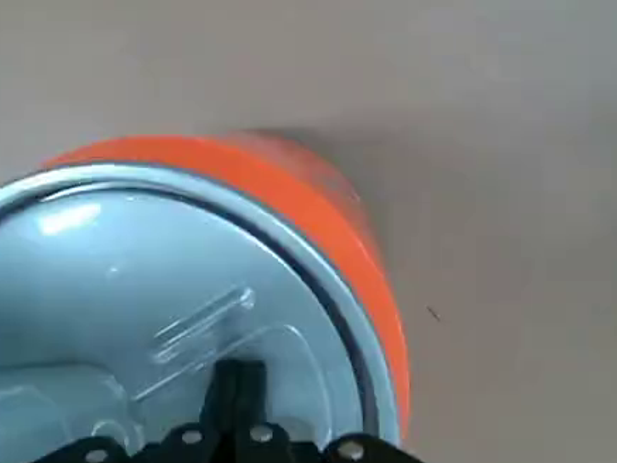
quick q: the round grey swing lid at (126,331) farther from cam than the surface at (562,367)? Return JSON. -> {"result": false}
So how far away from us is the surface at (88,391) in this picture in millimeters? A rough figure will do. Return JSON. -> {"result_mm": 160}
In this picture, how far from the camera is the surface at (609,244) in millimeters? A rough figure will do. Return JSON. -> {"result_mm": 354}
